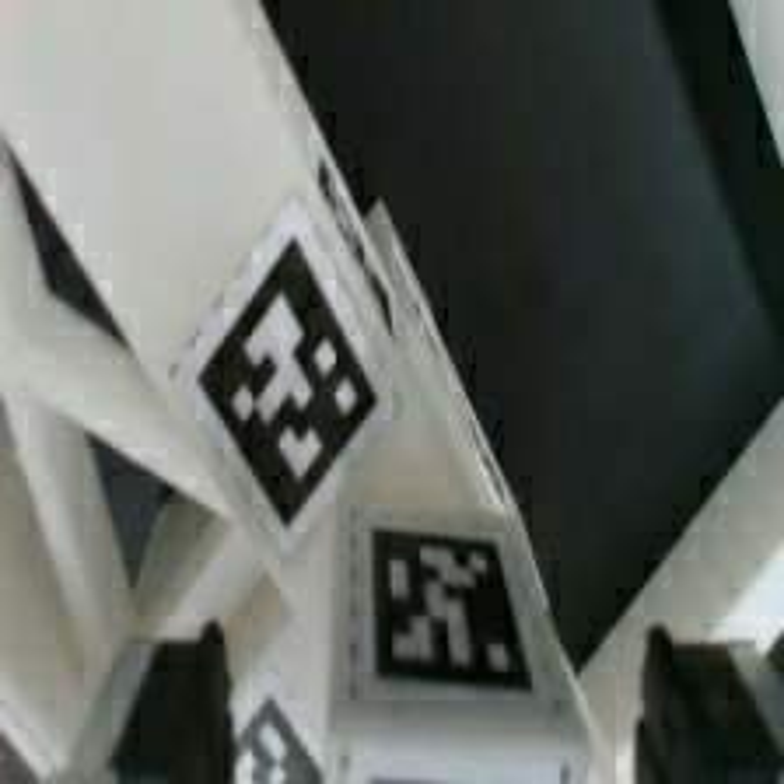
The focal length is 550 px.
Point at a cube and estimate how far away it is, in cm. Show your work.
Pixel: (449, 666)
Endpoints: (334, 647), (558, 647)
Span in the image = 558 - 334 = 224 px
Actual span ≈ 2.7 cm
Depth = focal length × actual span / span in the image = 550 × 2.7 / 224 = 6.6 cm
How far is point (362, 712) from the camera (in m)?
0.065
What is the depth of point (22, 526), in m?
0.104
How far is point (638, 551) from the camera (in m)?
0.220
